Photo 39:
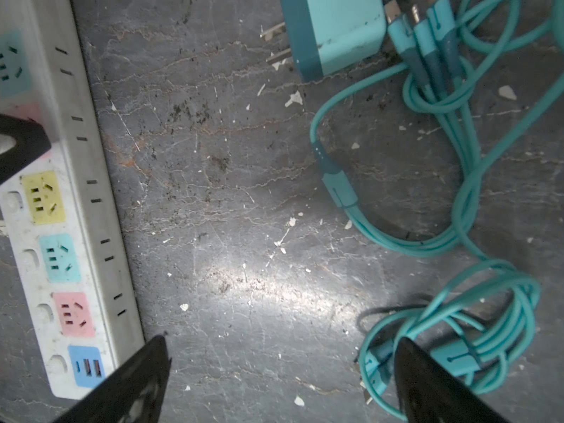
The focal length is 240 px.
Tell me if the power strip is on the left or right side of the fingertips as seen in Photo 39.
Left.
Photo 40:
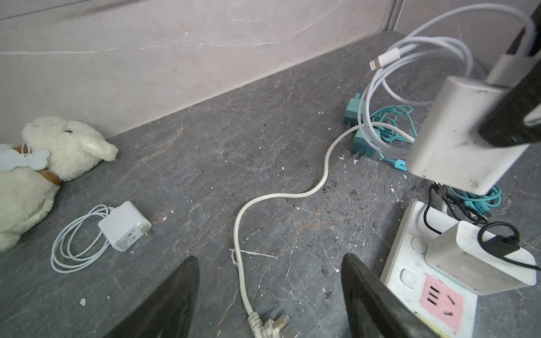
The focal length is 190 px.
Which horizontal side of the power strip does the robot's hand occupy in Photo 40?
Left.
